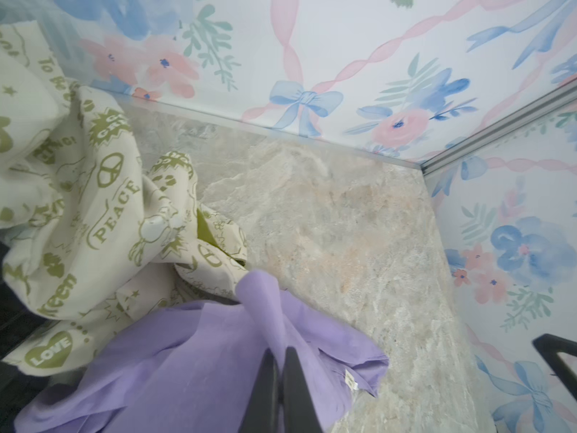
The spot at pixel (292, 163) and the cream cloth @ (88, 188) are 34.4 centimeters apart.
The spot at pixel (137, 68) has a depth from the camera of 34.5 centimeters.
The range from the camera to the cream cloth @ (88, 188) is 20.0 centimeters.
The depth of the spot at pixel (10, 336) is 17.5 centimeters.
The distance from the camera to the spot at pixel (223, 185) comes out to 39.8 centimeters.
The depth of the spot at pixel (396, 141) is 64.2 centimeters.
